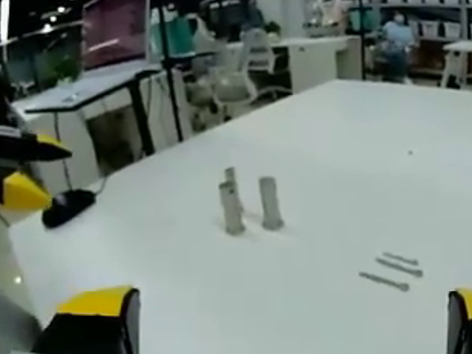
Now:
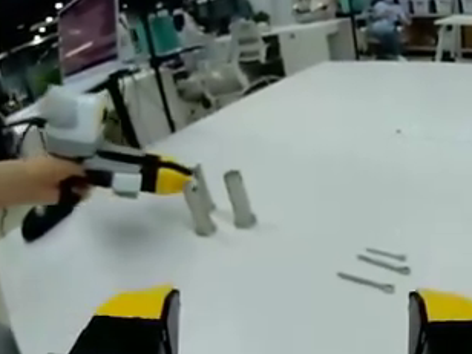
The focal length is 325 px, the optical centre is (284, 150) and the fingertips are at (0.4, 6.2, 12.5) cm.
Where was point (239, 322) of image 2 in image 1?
[272, 312]
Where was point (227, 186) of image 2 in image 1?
[261, 190]
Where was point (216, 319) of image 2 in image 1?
[247, 311]
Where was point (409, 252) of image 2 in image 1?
[420, 257]
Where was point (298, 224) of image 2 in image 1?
[322, 229]
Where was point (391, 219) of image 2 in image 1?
[404, 230]
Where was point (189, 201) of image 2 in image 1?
[223, 202]
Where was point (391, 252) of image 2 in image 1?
[404, 257]
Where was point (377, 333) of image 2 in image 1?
[396, 330]
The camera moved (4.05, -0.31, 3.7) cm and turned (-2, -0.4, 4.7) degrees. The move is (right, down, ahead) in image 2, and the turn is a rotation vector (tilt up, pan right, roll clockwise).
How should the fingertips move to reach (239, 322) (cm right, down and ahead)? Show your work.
In image 1: (272, 312)
Lens distortion: too large to triangulate
Depth by eye ≈ 23.9 cm
Right of the camera ≈ -3.6 cm
Down from the camera ≈ 14.1 cm
Offset = (right, down, depth) - fingertips = (-3.6, 14.1, 23.9) - (0.4, 6.2, 12.5) = (-4.0, 7.9, 11.4) cm
If I closed now, would that point be between the fingertips? no
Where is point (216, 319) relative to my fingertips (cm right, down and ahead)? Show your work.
In image 1: (247, 311)
Lens distortion: too large to triangulate
Depth by eye ≈ 24.4 cm
Right of the camera ≈ -5.7 cm
Down from the camera ≈ 14.2 cm
Offset = (right, down, depth) - fingertips = (-5.7, 14.2, 24.4) - (0.4, 6.2, 12.5) = (-6.1, 8.0, 11.9) cm
If I closed now, would that point be between the fingertips? no
